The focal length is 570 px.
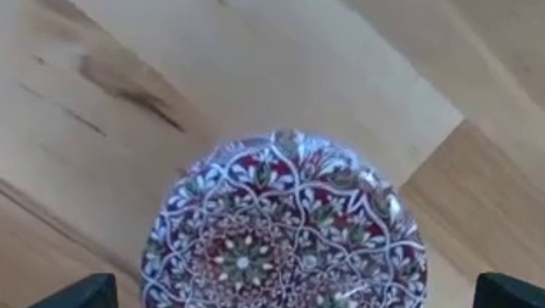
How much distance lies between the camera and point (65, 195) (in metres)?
0.149

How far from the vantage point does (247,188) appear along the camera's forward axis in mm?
111

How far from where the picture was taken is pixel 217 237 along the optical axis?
0.113m

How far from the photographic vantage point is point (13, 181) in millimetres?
147

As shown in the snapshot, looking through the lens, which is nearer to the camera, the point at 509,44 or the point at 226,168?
the point at 226,168

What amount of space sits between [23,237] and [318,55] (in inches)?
3.64

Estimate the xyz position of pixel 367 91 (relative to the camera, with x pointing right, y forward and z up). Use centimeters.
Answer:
(2.5, 14.9, 1.6)

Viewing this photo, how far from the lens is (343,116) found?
0.150m

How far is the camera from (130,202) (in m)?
0.150

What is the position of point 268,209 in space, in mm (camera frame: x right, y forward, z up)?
(-1, 112, -11)

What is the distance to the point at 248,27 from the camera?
144 millimetres

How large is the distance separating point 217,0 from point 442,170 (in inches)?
2.91

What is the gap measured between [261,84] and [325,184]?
44 mm

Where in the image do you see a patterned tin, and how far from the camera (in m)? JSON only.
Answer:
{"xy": [282, 270], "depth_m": 0.115}

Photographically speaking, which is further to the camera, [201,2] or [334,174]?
[201,2]

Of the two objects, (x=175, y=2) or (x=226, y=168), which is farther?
(x=175, y=2)

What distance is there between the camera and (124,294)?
0.506 feet

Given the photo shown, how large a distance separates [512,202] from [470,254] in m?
0.018
